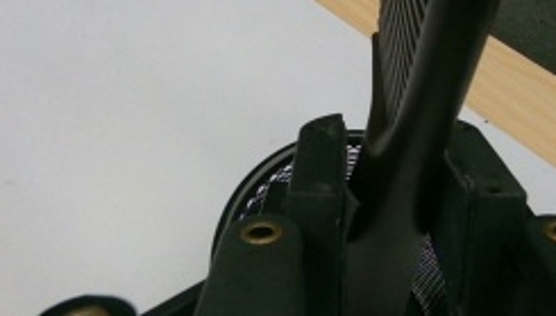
Does the spatula at 443,26 fall at a range of less than 2 inches from the camera?
no
Is it the case that the surface at 500,212 is closer to the camera than the surface at 107,130?
yes
quick q: the surface at 443,21 under 4.1 inches from the cam?
yes
Estimate the distance that separates the surface at 107,130 and the spatula at 443,26. [inches]
~10.3 inches
Can you see whether the surface at 271,76 or the surface at 550,57 is farther from the camera?
the surface at 550,57
What depth would a depth sensor at the camera report for the surface at 420,135 (inches)?
~3.0 inches
distance camera the surface at 280,239
[inches]
~2.8 inches
